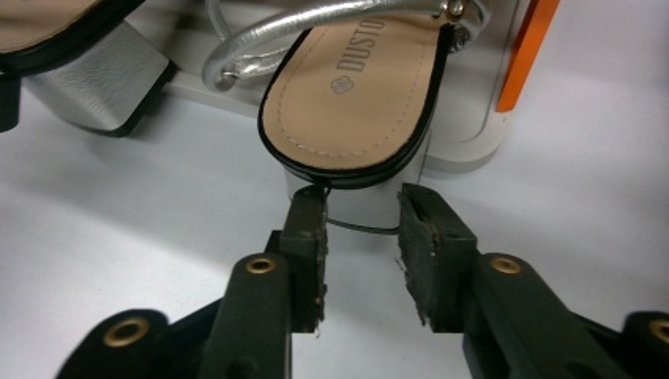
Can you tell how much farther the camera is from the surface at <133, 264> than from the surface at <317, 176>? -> It's 6.8 cm farther away.
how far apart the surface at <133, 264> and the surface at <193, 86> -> My estimate is 9.5 cm.
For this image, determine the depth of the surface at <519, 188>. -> Approximately 14.9 cm.
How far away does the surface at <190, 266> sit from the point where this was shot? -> It's 15.9 cm away.
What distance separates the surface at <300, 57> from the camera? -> About 12.9 cm from the camera.
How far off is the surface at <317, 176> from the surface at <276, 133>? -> roughly 2.9 cm
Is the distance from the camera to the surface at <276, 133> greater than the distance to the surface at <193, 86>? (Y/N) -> N.
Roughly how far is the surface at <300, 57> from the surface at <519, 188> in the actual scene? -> Roughly 10.8 cm in a straight line.
